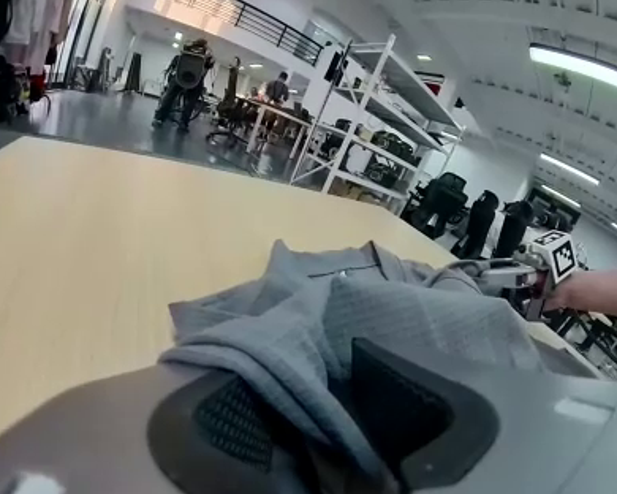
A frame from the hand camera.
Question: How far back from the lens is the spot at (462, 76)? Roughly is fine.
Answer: 279 centimetres

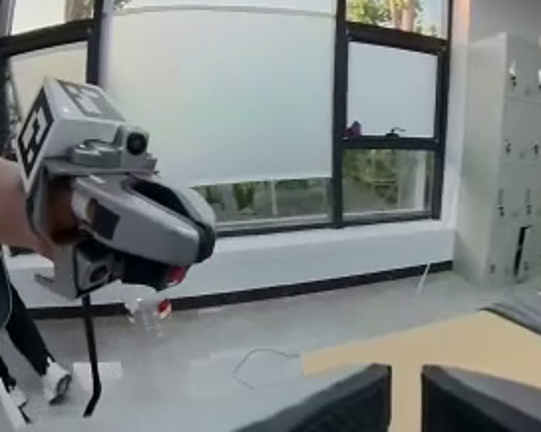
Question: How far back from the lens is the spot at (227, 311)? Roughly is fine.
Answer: 205 centimetres

